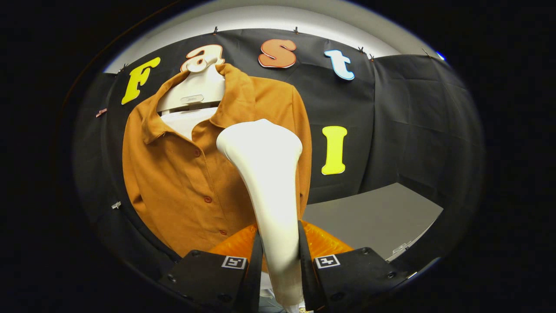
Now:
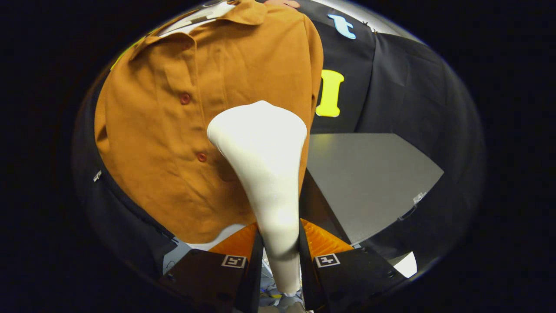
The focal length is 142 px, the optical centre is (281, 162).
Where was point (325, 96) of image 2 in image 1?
[330, 154]
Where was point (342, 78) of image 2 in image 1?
[345, 131]
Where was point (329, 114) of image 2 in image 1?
[334, 171]
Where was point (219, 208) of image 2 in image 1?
hidden
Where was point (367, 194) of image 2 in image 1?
hidden
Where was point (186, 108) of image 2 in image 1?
[209, 203]
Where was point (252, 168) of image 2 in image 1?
moved
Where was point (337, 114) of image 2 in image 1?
[342, 170]
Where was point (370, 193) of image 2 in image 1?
hidden
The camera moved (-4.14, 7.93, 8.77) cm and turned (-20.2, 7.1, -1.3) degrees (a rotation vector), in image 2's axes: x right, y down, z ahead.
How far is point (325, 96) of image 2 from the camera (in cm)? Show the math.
Same point in image 1: (330, 154)
Lens distortion: too large to triangulate
Estimated depth: about 67.8 cm
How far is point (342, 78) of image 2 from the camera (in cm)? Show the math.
Same point in image 1: (345, 131)
Lens distortion: too large to triangulate
Estimated depth: about 62.3 cm
